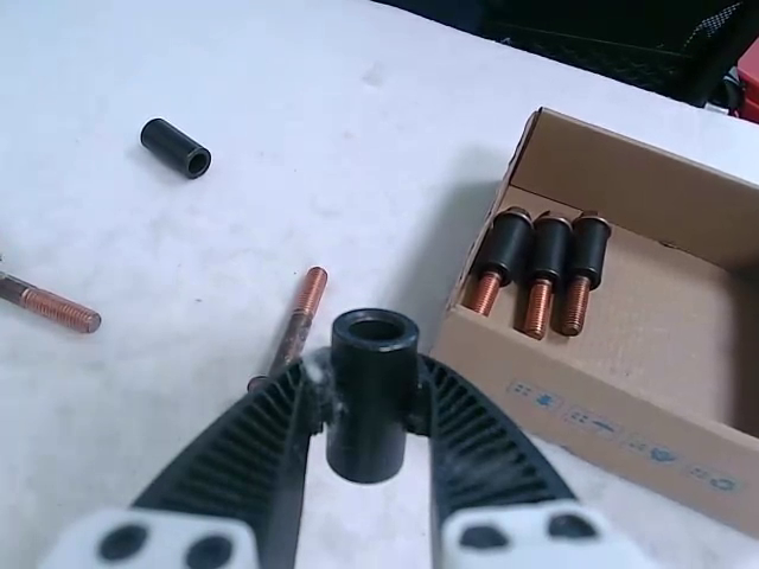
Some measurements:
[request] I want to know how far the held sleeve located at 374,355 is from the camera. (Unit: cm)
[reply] 11.6 cm
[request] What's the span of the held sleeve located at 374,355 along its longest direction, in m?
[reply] 0.042 m
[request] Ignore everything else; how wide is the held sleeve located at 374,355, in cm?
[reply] 2.1 cm
